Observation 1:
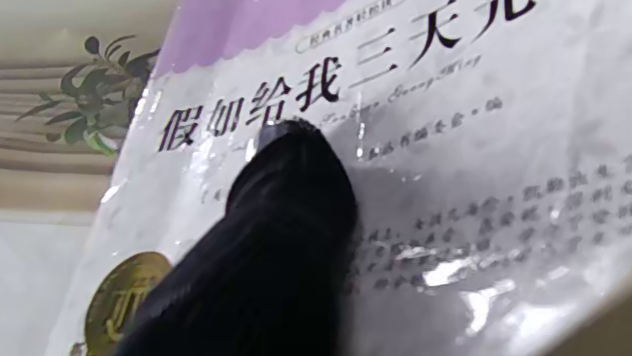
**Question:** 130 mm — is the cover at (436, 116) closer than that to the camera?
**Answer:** Yes.

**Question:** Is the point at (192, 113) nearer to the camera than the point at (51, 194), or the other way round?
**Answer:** point at (192, 113)

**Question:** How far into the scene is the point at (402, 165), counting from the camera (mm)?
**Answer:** 102

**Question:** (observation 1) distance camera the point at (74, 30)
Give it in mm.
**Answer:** 943

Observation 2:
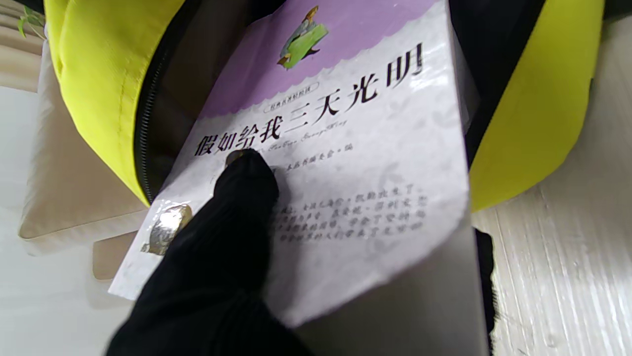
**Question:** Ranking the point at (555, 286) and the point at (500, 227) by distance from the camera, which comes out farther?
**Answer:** point at (500, 227)

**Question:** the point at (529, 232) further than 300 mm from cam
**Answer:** No.

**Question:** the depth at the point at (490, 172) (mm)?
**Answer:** 140

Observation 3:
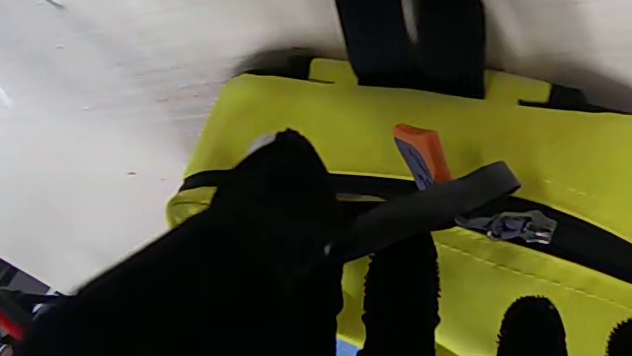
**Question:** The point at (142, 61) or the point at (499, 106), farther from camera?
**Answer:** point at (142, 61)

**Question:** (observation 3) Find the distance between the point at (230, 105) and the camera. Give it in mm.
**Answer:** 265

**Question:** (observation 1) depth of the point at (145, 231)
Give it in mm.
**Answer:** 143

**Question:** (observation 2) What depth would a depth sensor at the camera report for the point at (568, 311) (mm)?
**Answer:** 149

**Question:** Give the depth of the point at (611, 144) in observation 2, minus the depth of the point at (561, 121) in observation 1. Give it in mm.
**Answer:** 49

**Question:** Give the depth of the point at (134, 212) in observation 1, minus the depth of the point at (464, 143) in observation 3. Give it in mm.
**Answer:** -54

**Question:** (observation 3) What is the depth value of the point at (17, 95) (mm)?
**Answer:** 426

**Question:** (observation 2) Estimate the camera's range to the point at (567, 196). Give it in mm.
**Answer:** 149

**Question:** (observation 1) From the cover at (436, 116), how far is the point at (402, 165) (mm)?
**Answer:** 12

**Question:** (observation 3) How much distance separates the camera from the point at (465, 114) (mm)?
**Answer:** 209

